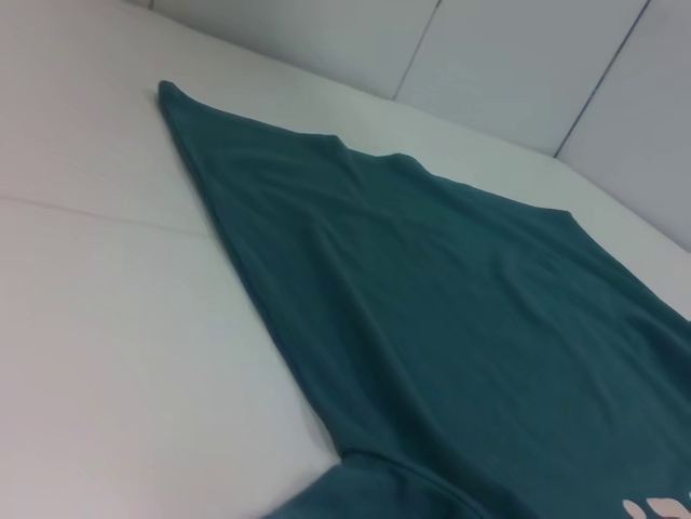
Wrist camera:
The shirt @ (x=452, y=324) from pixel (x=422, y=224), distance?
About 16.6 cm apart.

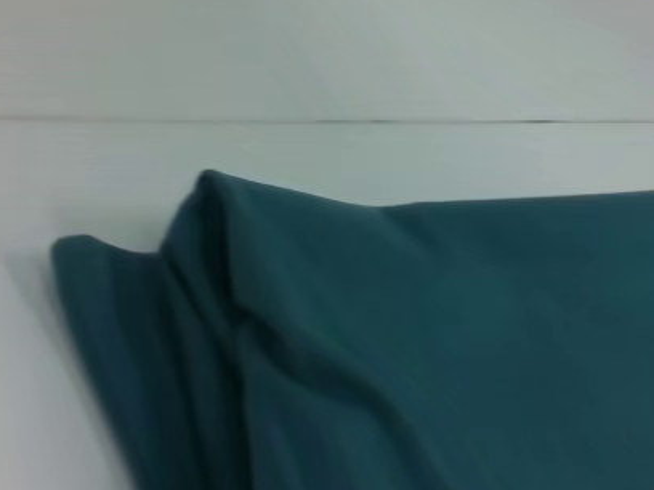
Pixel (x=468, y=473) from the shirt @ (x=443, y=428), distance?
About 1.7 cm apart.

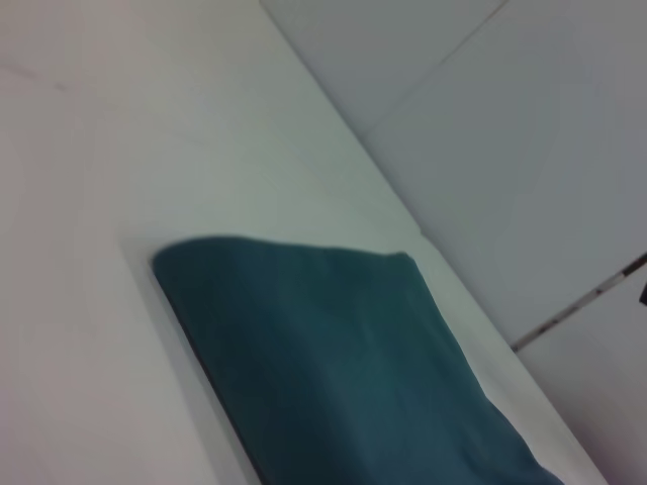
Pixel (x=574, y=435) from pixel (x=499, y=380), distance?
About 17.8 cm apart.

